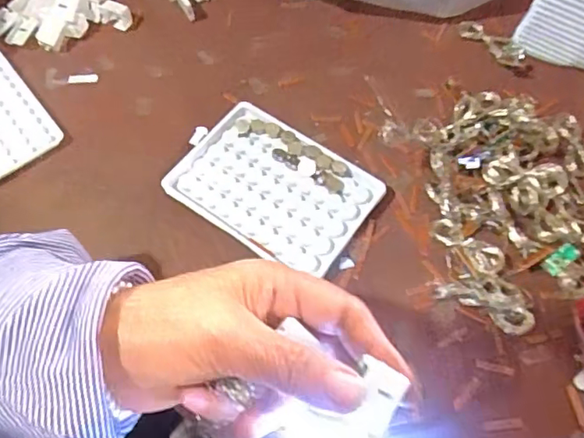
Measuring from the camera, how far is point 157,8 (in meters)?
0.487

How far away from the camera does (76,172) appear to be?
0.400 meters

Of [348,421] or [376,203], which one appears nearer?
[348,421]

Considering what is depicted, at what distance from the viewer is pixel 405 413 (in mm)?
336

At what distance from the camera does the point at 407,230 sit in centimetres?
38.4

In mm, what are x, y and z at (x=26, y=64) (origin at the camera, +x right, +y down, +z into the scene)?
(-224, -131, 455)

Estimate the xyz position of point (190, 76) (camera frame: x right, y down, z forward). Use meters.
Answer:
(-0.084, -0.118, 0.450)

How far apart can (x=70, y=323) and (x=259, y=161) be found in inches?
7.71

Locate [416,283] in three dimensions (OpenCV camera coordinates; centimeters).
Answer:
(8.0, 4.1, 36.5)

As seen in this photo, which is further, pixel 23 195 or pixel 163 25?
pixel 163 25

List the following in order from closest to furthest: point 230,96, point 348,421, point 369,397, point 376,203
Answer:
1. point 369,397
2. point 348,421
3. point 376,203
4. point 230,96

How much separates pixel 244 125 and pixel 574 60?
271 mm

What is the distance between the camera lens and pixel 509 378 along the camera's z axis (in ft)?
1.117

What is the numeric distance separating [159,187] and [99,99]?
10.9 centimetres

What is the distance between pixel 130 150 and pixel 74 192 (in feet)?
0.167

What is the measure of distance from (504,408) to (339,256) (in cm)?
13.2

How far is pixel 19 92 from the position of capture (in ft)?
1.429

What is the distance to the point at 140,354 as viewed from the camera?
0.239m

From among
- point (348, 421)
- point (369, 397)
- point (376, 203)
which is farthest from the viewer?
point (376, 203)

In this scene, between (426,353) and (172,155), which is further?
(172,155)

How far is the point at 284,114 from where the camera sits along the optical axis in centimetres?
43.4

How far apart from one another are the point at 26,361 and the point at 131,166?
0.655 feet

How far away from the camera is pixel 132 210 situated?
38.9 centimetres
